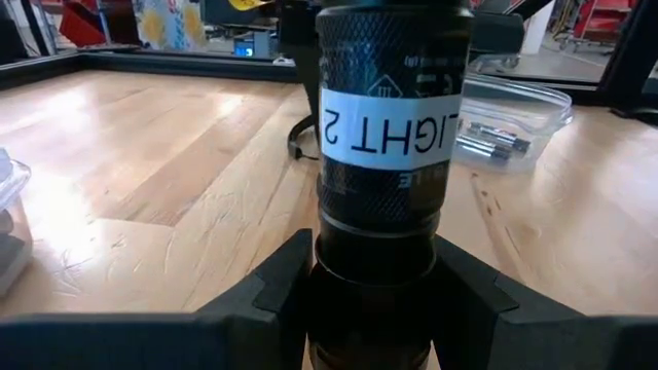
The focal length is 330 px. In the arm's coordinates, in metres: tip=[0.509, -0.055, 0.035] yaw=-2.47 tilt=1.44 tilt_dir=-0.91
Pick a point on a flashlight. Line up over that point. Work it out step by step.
Flashlight: pixel (392, 134)
Where the gripper would land: (351, 336)
Offset right in the picture ≈ -0.002 m
Offset up in the picture ≈ -0.029 m, ignoring height (the point only appears above the landing spot because of the viewpoint)
Picture right, in the arm's axes = (cos(yaw), sin(yaw)) = (cos(-2.47), sin(-2.47)) = (-0.783, -0.622)
Picture up, in the arm's axes = (-sin(yaw), cos(yaw)) = (0.622, -0.783)
Move = offset right * picture right + offset up * picture up = -0.002 * (-0.783, -0.622) + (-0.029) * (0.622, -0.783) = (-0.016, 0.024) m
New position = tip + move = (0.509, -0.055) + (-0.016, 0.024) = (0.493, -0.031) m
Distance to move = sqrt((-0.016)^2 + 0.024^2) = 0.029 m
Lined up before moving (within 0.02 m)? 0.029 >= 0.02, so no
